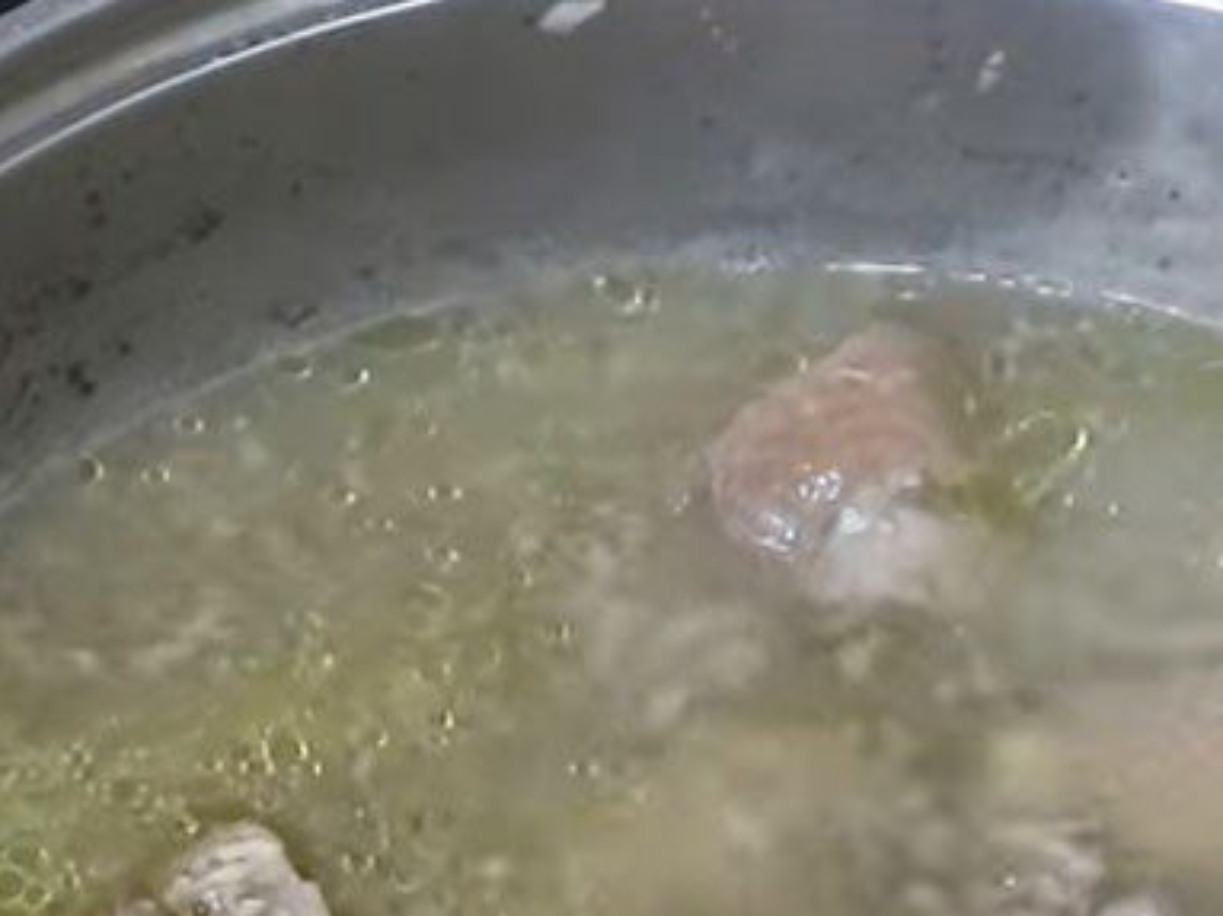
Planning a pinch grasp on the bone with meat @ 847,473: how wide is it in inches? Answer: 1.5 inches
